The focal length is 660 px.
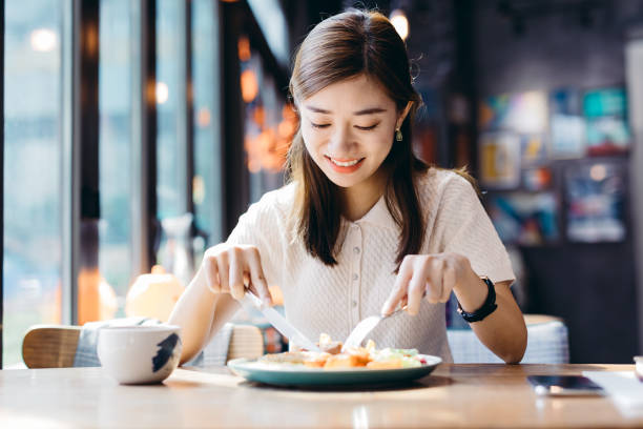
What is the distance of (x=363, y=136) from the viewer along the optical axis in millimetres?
1294

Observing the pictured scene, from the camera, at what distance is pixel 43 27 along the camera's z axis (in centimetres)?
193

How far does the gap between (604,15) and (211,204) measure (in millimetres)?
4136

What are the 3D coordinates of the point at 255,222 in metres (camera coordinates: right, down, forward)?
(-0.16, 0.02, 1.55)

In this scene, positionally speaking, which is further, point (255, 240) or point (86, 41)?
point (86, 41)

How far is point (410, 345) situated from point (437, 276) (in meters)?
0.47

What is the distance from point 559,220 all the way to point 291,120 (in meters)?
2.54

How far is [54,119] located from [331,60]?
3.48 feet

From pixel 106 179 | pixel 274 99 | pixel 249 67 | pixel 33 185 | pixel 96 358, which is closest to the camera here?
pixel 96 358

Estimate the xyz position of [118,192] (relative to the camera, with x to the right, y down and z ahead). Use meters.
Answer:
(-0.75, -0.08, 2.44)

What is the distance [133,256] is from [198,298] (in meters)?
1.34

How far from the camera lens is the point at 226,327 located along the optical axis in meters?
1.70

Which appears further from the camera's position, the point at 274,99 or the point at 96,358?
the point at 274,99

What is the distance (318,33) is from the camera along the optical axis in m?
1.40

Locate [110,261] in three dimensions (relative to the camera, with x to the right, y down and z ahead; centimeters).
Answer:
(-75, 17, 234)

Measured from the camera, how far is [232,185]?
4012mm

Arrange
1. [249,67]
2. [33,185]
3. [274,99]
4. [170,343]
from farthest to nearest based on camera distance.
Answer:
[274,99] → [249,67] → [33,185] → [170,343]

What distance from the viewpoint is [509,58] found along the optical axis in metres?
6.17

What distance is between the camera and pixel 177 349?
38.9 inches

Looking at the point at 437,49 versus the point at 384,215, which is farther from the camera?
the point at 437,49

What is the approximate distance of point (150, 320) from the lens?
1.57m

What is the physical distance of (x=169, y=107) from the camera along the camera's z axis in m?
3.05

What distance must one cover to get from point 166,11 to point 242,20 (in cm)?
114
